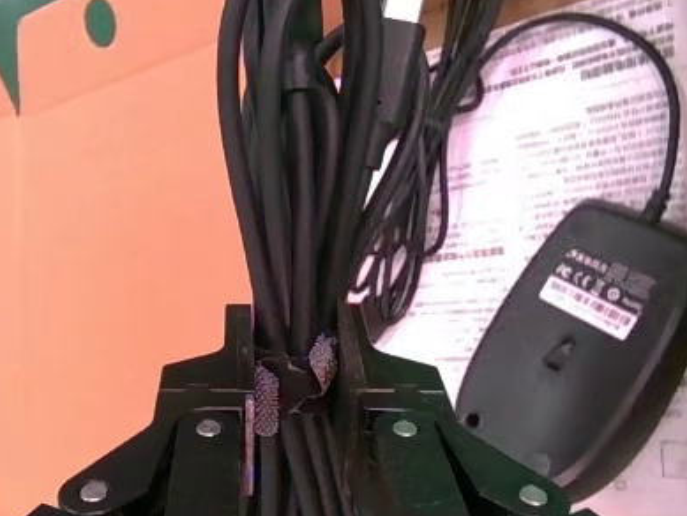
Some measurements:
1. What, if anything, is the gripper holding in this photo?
The gripper is holding a bundle of black cables.
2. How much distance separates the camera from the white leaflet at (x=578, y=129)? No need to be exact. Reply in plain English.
10 inches or so.
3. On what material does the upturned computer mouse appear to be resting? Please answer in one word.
Paper
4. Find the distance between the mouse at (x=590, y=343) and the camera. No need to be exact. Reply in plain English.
The mouse at (x=590, y=343) sits about 10 inches away.
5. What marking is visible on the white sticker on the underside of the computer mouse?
A barcode
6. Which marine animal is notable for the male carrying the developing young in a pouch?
The seahorse
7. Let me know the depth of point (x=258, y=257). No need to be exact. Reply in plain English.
Approximately 6 inches.
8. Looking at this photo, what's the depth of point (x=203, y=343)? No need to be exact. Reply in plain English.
Around 13 inches.
